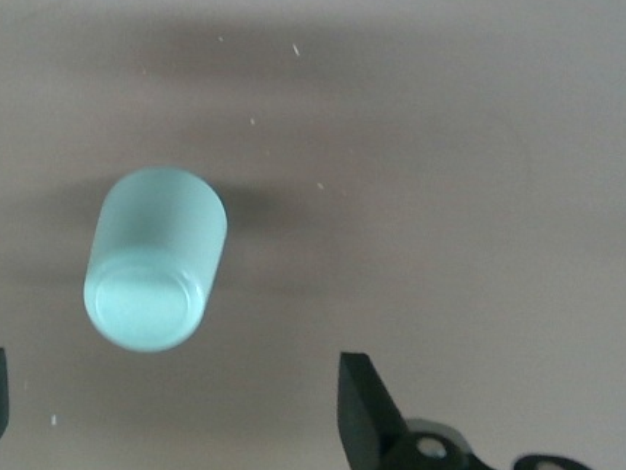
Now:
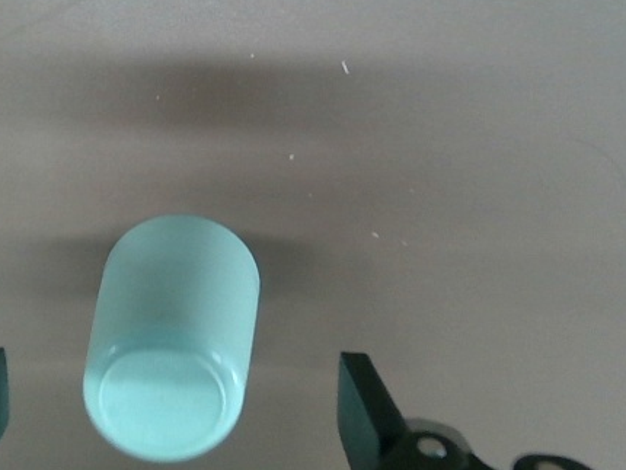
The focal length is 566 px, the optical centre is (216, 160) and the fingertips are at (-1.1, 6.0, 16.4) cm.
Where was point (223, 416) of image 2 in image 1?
[188, 317]
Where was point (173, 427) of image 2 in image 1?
[151, 324]
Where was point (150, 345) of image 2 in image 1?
[135, 265]
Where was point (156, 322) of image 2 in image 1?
[140, 248]
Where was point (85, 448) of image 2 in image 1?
[85, 355]
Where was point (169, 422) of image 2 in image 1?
[148, 321]
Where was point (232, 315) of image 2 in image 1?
[200, 246]
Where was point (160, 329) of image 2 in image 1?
[142, 253]
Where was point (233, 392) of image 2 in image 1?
[196, 300]
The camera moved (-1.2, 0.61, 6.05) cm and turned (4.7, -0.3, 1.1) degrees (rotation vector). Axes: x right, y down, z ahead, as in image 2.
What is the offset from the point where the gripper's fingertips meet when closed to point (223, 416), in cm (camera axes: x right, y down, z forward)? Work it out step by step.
In image 1: (188, 317)
Lens distortion: small
Without the rotation = (188, 317) rotated by (-4.7, 0.3, -1.1) degrees = (194, 369)
Disparity in y = 369 − 416 = -47 px
Pixels from centre = 369 − 160 = 209 px
Depth = (focal length × move down − pixels from centre × move ahead) / disparity = (566 × 0.61 − 209 × 6.05) / (-47) = (345.26 − 1264.45) / (-47) = -919.19 / (-47) = 19.6 cm
Right of the camera = (x − centre x) × depth / focal length = (223 − 216) × 19.6 / 566 = 0.2 cm
Down from the camera = (y − centre y) × depth / focal length = (416 − 160) × 19.6 / 566 = 8.9 cm
Offset = (right, down, depth) − fingertips = (0.2, 8.9, 19.6) − (-1.1, 6.0, 16.4) = (1.3, 2.9, 3.2) cm
Between the fingers? no
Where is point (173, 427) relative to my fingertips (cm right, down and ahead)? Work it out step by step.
In image 1: (151, 324)
Lens distortion: small
Without the rotation = (151, 324) rotated by (-4.7, 0.3, -1.1) degrees = (156, 377)
Disparity in y = 377 − 427 = -50 px
Pixels from centre = 377 − 160 = 217 px
Depth = (focal length × move down − pixels from centre × move ahead) / disparity = (566 × 0.61 − 217 × 6.05) / (-50) = (345.26 − 1312.85) / (-50) = -967.59 / (-50) = 19.4 cm
Right of the camera = (x − centre x) × depth / focal length = (173 − 216) × 19.4 / 566 = -1.5 cm
Down from the camera = (y − centre y) × depth / focal length = (427 − 160) × 19.4 / 566 = 9.2 cm
Offset = (right, down, depth) − fingertips = (-1.5, 9.2, 19.4) − (-1.1, 6.0, 16.4) = (-0.4, 3.2, 3.0) cm
Between the fingers? no
